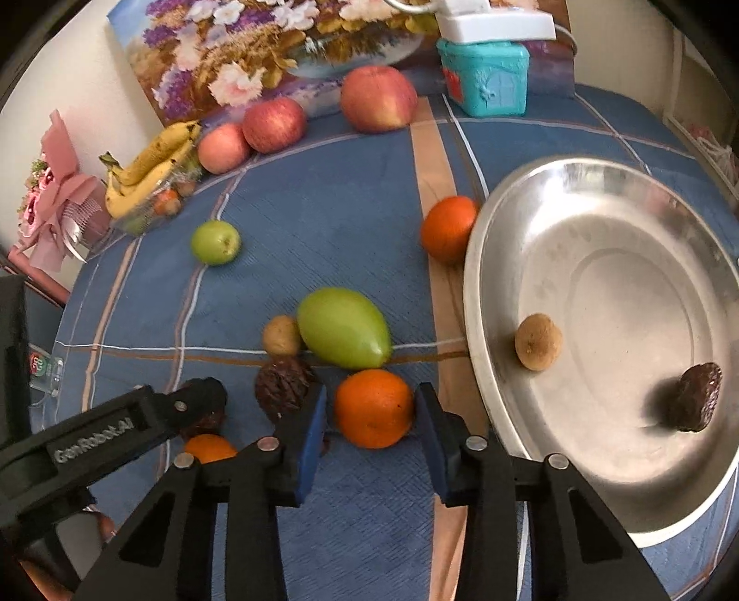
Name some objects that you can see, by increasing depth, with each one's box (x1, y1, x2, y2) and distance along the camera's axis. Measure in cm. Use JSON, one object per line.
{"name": "brown longan", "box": [515, 313, 563, 372], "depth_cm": 10.9}
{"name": "green mango", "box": [297, 288, 392, 370], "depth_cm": 12.5}
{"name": "dried red date", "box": [254, 356, 316, 424], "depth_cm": 12.6}
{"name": "brown longan", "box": [262, 315, 302, 356], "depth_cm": 14.5}
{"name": "red apple", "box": [340, 66, 418, 133], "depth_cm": 19.5}
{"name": "red apple", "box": [242, 98, 307, 153], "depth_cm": 24.0}
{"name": "red apple", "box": [198, 123, 250, 175], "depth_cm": 26.2}

